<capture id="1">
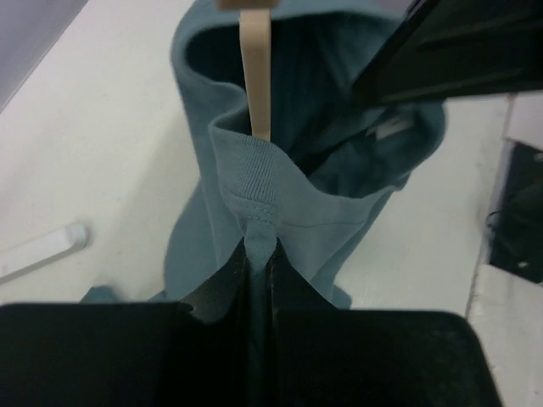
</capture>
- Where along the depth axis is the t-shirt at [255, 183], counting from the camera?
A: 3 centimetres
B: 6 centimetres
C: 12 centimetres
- C
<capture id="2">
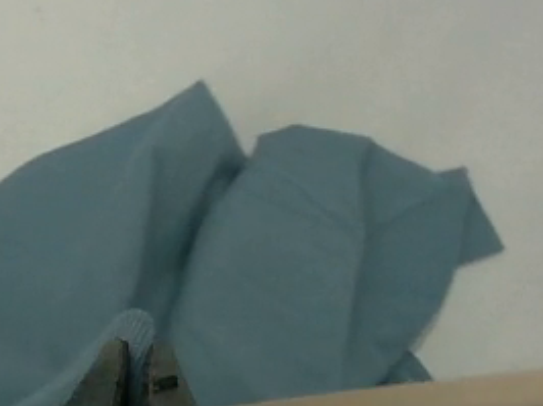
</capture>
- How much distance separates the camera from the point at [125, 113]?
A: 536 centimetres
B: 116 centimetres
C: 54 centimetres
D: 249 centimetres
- C
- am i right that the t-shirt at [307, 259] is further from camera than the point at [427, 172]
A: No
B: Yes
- A
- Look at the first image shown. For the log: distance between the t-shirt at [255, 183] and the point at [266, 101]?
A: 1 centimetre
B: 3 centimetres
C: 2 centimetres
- B
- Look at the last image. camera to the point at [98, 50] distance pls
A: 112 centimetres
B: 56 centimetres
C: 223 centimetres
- B
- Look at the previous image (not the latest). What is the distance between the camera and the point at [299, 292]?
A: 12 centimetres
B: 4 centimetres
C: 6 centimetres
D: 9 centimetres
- D
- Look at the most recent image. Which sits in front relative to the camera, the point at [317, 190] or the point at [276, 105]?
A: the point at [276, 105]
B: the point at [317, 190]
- B
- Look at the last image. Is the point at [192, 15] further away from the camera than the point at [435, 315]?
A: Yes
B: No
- A
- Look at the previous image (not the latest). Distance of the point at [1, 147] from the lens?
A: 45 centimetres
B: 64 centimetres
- A
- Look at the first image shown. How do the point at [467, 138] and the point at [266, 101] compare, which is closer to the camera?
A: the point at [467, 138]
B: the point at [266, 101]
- B
